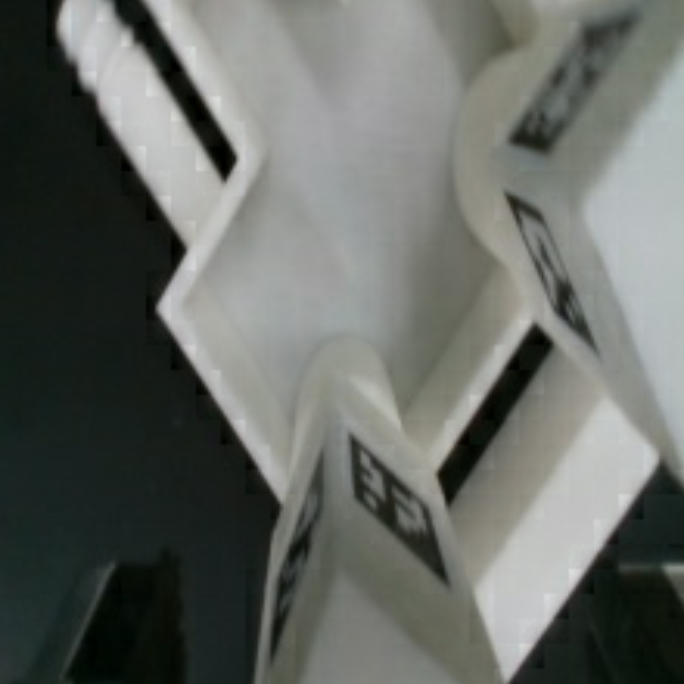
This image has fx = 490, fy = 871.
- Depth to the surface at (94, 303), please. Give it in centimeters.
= 15.5
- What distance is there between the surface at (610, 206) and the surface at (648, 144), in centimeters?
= 0.6
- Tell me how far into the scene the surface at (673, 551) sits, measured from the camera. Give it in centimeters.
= 17.4
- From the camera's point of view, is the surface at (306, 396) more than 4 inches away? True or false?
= True
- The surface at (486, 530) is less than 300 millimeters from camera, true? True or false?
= True
